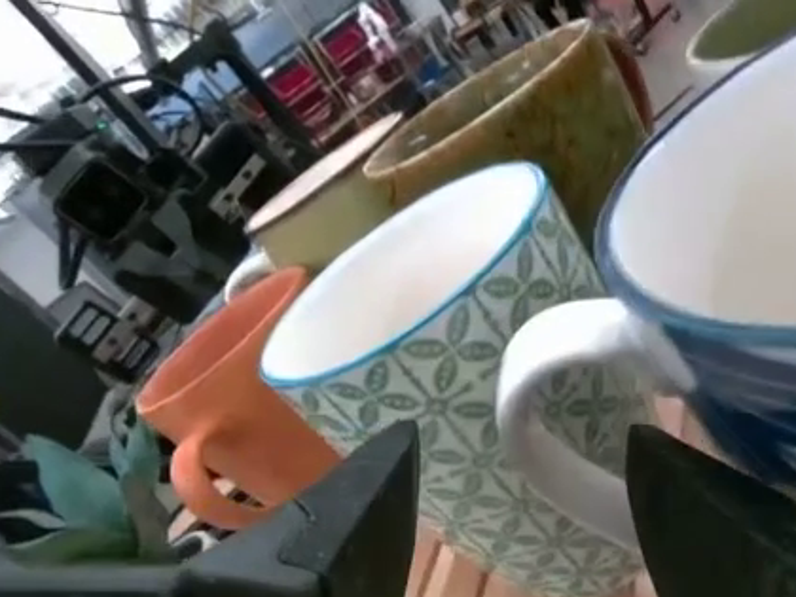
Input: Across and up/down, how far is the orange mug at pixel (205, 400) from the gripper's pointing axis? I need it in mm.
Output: left 111 mm; down 44 mm
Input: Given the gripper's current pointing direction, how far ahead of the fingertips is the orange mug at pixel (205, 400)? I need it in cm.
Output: 11.1 cm
